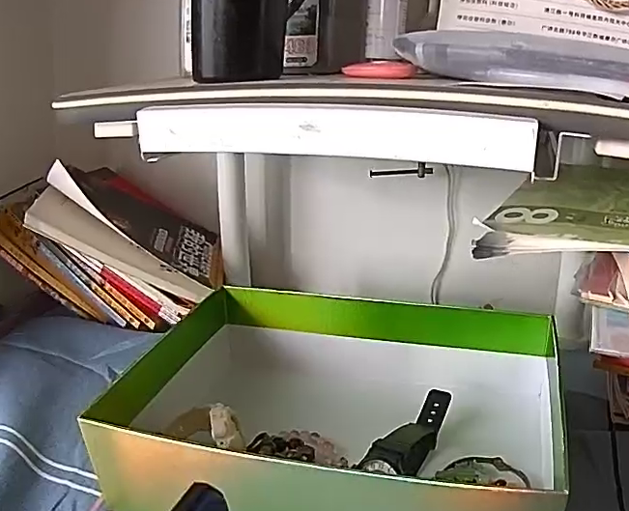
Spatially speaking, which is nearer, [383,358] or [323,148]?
[323,148]

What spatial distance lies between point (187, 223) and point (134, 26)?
9.73 inches

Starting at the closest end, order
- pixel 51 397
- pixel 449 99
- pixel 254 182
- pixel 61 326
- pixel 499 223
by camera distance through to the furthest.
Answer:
1. pixel 449 99
2. pixel 499 223
3. pixel 51 397
4. pixel 61 326
5. pixel 254 182

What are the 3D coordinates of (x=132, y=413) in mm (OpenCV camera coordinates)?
(-126, 100, 377)

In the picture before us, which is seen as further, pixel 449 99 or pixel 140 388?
pixel 140 388

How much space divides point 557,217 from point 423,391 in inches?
6.83

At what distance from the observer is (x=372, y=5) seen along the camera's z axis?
0.444 metres

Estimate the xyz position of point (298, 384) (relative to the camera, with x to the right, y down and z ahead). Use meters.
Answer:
(-0.015, 0.103, 0.473)

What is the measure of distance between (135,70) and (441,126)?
1.621ft

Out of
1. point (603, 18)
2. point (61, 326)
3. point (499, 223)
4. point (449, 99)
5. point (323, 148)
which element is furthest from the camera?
point (61, 326)

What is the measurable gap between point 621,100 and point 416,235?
349 millimetres

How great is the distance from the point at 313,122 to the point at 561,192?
0.196m

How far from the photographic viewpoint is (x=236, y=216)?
23.87 inches

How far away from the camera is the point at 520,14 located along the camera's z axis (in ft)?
1.379

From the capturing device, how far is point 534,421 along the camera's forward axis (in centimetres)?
40.2

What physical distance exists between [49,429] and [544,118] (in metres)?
0.419

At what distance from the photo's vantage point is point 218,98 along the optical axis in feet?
1.137

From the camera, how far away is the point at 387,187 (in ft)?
2.039

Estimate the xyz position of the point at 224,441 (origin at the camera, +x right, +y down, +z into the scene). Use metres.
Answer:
(-0.060, 0.113, 0.359)

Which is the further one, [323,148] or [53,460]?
[53,460]

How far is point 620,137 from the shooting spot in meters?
0.291

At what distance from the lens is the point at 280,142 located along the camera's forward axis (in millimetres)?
335

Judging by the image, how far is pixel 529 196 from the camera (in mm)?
403
